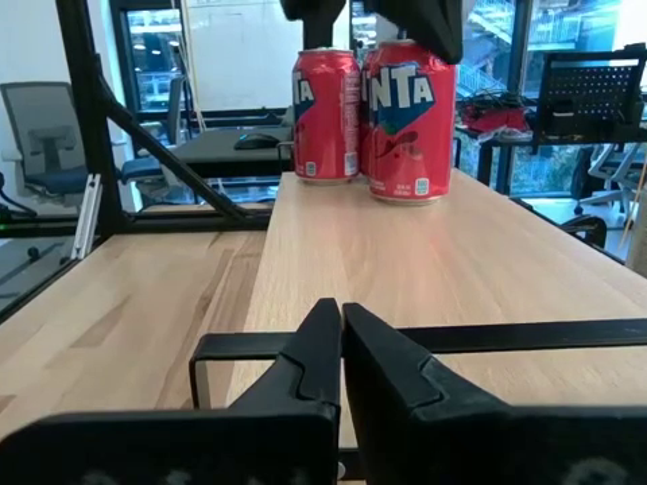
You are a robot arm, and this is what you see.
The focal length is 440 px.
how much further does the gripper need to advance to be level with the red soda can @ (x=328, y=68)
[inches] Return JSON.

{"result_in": 11.9}

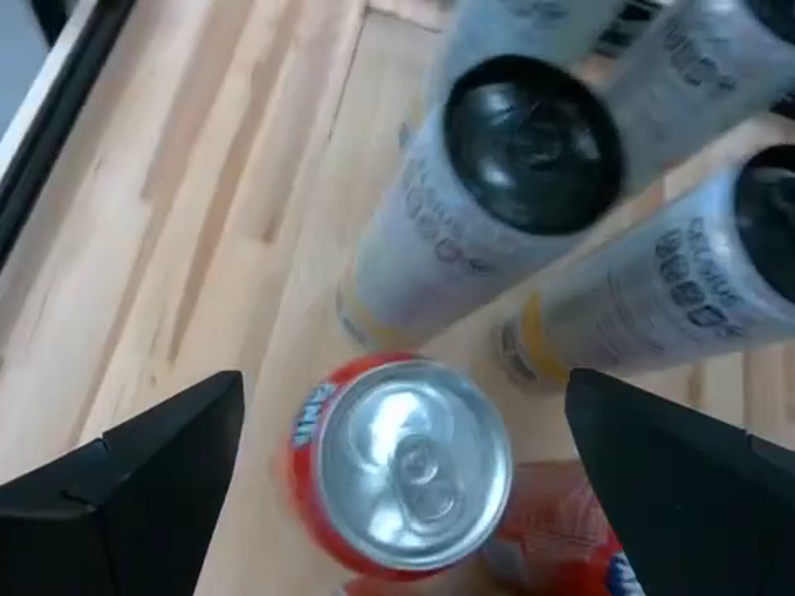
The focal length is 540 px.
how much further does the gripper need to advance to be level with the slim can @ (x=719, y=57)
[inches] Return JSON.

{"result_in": 4.5}

